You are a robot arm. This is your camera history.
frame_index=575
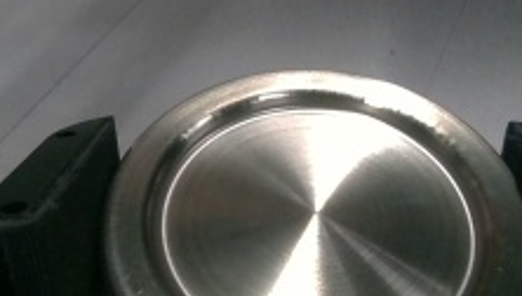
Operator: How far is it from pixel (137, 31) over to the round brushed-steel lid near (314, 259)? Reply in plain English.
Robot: The vector from pixel (137, 31) to the round brushed-steel lid near (314, 259) has a length of 10.7 cm.
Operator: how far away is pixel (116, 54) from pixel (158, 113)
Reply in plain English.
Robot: The distance of pixel (158, 113) from pixel (116, 54) is about 2.6 cm.
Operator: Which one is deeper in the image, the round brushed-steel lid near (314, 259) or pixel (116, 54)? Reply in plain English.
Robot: Looking at pixel (116, 54) and the round brushed-steel lid near (314, 259), the one further back is pixel (116, 54).
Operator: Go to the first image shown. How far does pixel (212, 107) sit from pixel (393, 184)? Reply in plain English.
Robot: The real-world distance between pixel (393, 184) and pixel (212, 107) is approximately 3.5 cm.
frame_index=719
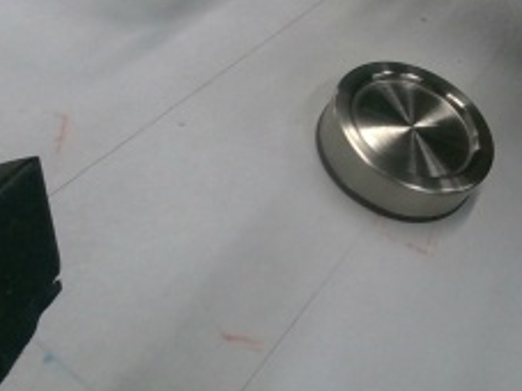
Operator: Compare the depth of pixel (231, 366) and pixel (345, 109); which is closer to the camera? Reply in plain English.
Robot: Of pixel (231, 366) and pixel (345, 109), the one in front from the camera's view is pixel (231, 366).
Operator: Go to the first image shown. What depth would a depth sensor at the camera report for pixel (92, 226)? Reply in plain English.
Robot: Pixel (92, 226) appears at a camera distance of 8.6 cm.
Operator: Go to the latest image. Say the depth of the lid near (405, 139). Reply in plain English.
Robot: Along the camera's viewing axis, the lid near (405, 139) is 20.4 cm out.
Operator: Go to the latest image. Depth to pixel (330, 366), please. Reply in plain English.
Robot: Pixel (330, 366) sits 16.1 cm from the camera.
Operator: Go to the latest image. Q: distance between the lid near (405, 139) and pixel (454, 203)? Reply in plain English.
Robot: The direct distance between the lid near (405, 139) and pixel (454, 203) works out to 3.3 cm.
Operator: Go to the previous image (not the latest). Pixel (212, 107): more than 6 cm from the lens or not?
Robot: yes
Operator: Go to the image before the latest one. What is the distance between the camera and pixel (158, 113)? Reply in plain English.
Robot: Measured from the camera, pixel (158, 113) is 14.1 cm away.
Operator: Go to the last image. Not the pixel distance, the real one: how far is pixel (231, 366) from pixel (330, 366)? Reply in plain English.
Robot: The actual distance between pixel (231, 366) and pixel (330, 366) is close to 3.3 cm.
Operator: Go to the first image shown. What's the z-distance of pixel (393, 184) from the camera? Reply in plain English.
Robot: Along the camera's viewing axis, pixel (393, 184) is 8.5 cm out.
